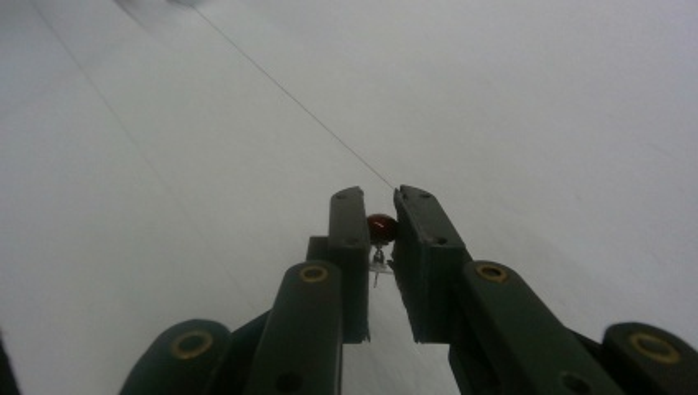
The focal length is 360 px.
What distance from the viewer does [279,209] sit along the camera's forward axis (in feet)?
0.634

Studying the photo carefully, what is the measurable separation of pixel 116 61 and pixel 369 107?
192 mm

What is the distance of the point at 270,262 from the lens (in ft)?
0.597

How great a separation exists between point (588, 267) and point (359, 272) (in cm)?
13.6

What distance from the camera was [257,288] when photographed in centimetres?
17.7

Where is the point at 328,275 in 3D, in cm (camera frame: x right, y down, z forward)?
(-0.4, 1.6, 7.2)

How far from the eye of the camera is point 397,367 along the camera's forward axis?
0.509 ft

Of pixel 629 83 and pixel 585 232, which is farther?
pixel 629 83

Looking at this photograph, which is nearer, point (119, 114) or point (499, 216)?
point (499, 216)

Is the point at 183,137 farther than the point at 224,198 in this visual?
Yes

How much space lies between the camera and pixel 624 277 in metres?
0.158

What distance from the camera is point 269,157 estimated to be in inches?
8.18

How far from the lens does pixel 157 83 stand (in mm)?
244

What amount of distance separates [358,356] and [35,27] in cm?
35.1

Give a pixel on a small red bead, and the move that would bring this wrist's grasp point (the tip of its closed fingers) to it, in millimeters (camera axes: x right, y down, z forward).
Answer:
(381, 226), offset (0, 2, -12)

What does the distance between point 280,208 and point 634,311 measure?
0.170 m

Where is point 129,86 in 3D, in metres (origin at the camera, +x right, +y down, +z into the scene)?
(-0.152, -0.077, 0.246)

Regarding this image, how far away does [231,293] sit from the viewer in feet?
0.584
